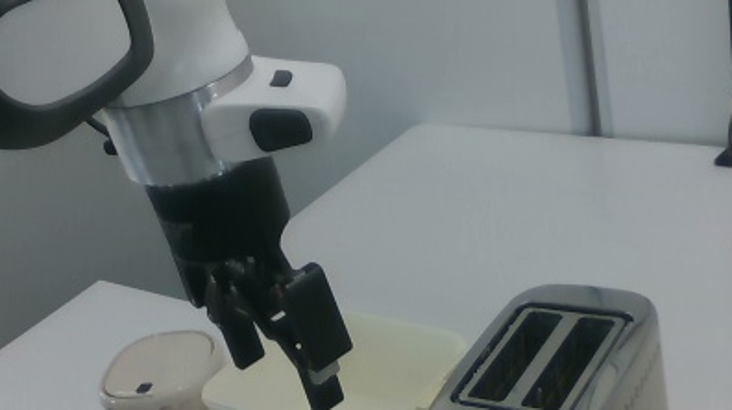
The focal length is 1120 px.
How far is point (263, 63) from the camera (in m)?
0.62
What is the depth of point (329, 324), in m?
0.65
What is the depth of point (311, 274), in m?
0.63
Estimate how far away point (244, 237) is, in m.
0.63
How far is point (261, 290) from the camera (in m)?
0.65
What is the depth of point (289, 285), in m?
0.63
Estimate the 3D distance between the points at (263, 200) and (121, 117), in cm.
9.1
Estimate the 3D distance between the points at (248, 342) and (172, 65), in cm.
23.1
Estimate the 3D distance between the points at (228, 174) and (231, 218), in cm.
3.2
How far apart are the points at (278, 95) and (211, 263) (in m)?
0.11
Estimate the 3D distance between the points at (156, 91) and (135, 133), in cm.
2.9
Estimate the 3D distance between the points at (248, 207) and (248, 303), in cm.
6.2
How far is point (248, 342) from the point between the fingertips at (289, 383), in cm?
4.6
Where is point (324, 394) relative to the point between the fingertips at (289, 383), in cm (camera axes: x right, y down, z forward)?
2.6, 0.4, -5.4
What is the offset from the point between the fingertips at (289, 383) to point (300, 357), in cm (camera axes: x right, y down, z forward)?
1.2, -1.8, -7.0
